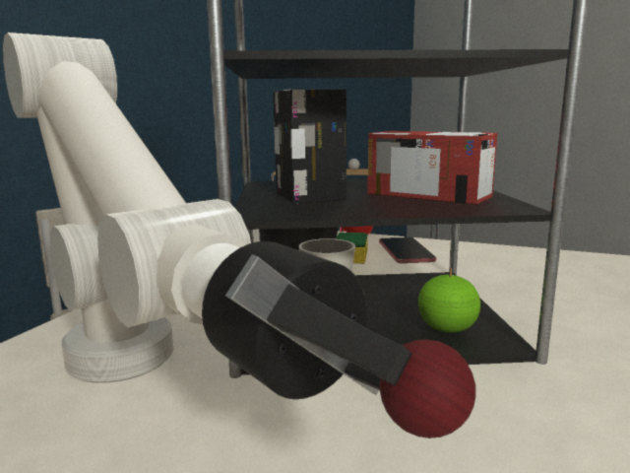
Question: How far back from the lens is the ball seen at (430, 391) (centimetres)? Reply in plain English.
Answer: In this image, the depth of the ball seen at (430, 391) is roughly 19.1cm.

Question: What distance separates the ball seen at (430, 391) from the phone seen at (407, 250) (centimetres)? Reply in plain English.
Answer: The straight-line distance between the ball seen at (430, 391) and the phone seen at (407, 250) is 75.6cm.

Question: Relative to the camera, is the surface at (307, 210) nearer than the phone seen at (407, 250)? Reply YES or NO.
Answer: YES.

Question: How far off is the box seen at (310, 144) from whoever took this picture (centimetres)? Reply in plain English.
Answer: The box seen at (310, 144) sits 56.2cm from the camera.

